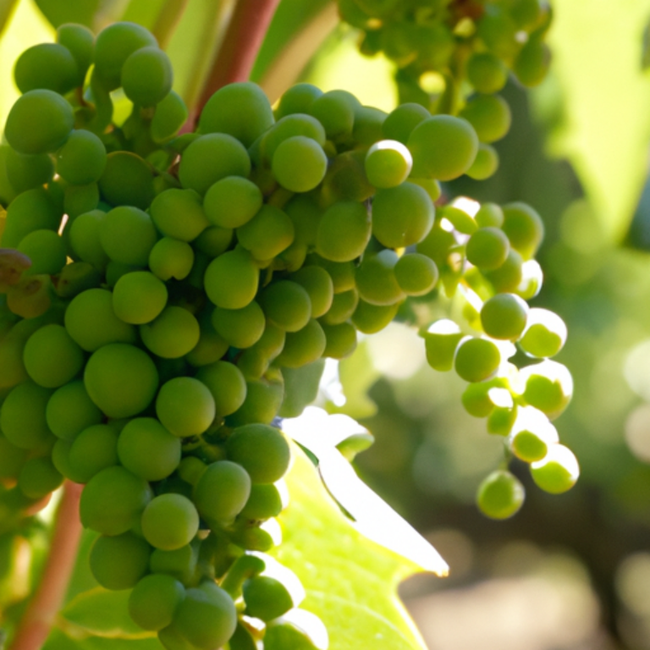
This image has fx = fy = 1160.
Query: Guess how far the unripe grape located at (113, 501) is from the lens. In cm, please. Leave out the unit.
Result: 18.8
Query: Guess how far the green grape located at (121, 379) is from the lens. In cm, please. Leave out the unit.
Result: 19.2
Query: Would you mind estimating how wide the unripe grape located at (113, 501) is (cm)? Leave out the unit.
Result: 1.2
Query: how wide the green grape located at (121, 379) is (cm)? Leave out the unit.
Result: 1.3
